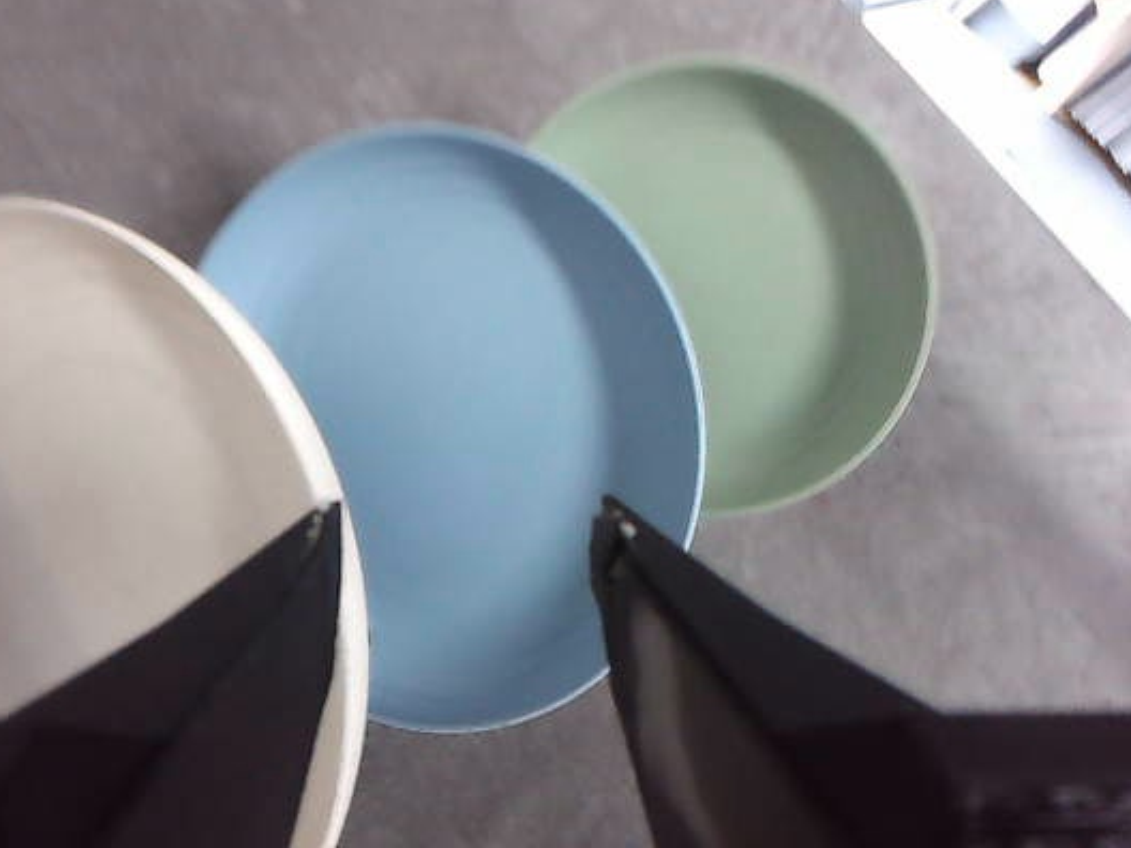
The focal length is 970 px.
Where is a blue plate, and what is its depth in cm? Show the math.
Position in the image: (480, 339)
Endpoints: (378, 128), (590, 685)
Apparent size = sqrt((590 - 378)^2 + (685 - 128)^2) = 596 px
Physical size ≈ 18.8 cm
Distance from the camera = focal length * physical size / apparent size = 970 * 18.8 / 596 = 30.6 cm
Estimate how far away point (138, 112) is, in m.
0.484
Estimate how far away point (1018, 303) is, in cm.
75.0
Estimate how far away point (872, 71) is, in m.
0.858
